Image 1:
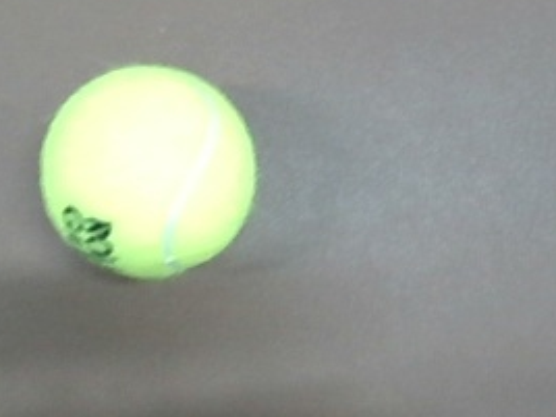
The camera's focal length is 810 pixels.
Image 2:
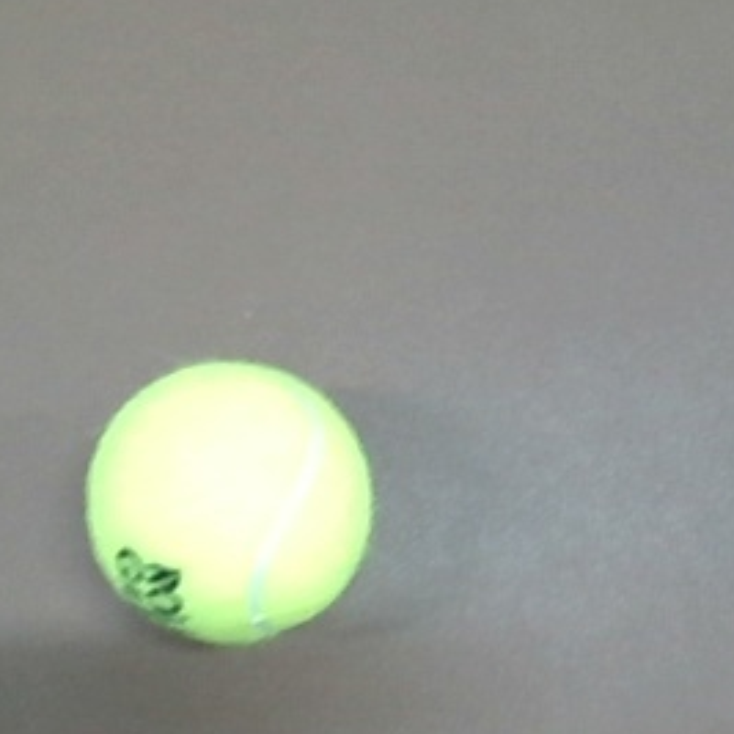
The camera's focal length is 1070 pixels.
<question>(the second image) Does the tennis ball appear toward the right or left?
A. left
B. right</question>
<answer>A</answer>
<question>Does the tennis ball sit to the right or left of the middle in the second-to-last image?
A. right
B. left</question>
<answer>B</answer>
